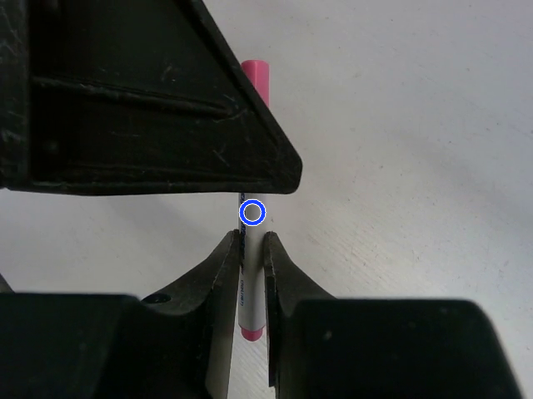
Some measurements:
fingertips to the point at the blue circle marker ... 18 millimeters
